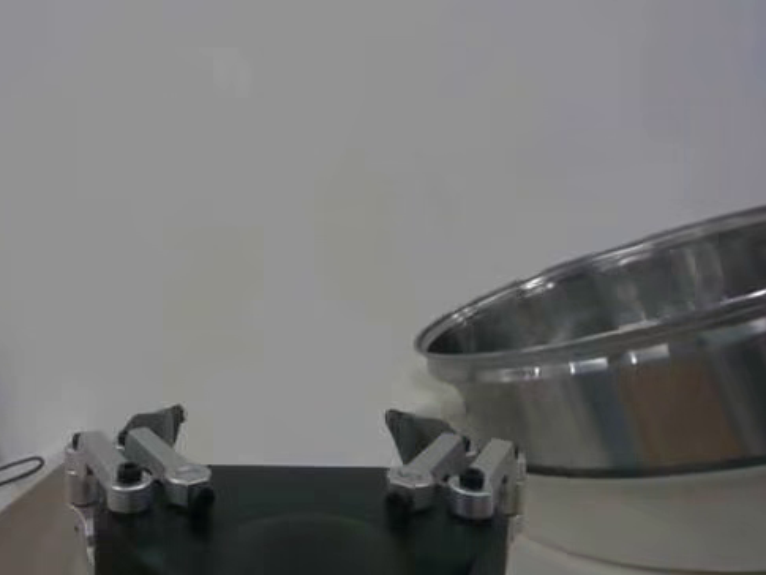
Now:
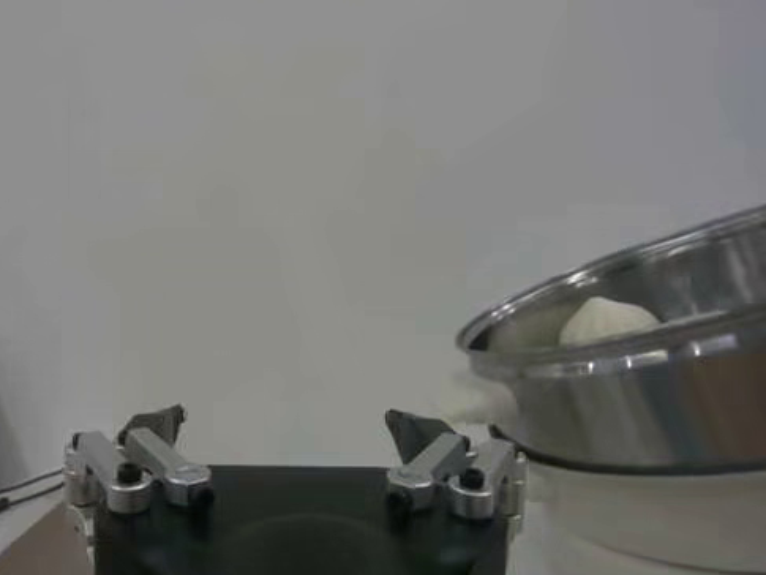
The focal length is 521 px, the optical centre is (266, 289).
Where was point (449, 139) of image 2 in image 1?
[426, 140]
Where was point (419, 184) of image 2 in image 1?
[395, 183]
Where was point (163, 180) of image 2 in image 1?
[142, 171]
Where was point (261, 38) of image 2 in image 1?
[244, 32]
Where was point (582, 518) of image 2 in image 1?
[527, 516]
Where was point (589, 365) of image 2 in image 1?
[536, 370]
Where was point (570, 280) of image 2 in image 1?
[528, 285]
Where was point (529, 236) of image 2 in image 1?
[501, 238]
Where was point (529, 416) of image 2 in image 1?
[478, 418]
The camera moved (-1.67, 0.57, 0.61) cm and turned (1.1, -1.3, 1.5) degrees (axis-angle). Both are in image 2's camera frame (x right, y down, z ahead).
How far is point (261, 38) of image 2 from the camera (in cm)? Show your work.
In image 1: (244, 32)
Lens distortion: small
Without the rotation = (244, 32) rotated by (-1.1, 1.3, -1.5) degrees = (249, 45)
Disparity in x = 249 − 261 = -12 px
Pixels from centre = 249 − 266 = -17 px
Depth = (focal length × move right − pixels from centre × move ahead) ÷ disparity = (521 × (-1.67) − (-17) × 0.61) ÷ (-12) = (-870.07 − (-10.37)) ÷ (-12) = -859.7 ÷ (-12) = 71.6 cm
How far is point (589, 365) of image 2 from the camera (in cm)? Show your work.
In image 1: (536, 370)
Lens distortion: small
Without the rotation = (536, 370) rotated by (-1.1, 1.3, -1.5) degrees = (554, 374)
Disparity in x = 554 − 589 = -35 px
Pixels from centre = 554 − 266 = 288 px
Depth = (focal length × move right − pixels from centre × move ahead) ÷ disparity = (521 × (-1.67) − 288 × 0.61) ÷ (-35) = (-870.07 − 175.68) ÷ (-35) = -1045.75 ÷ (-35) = 29.9 cm
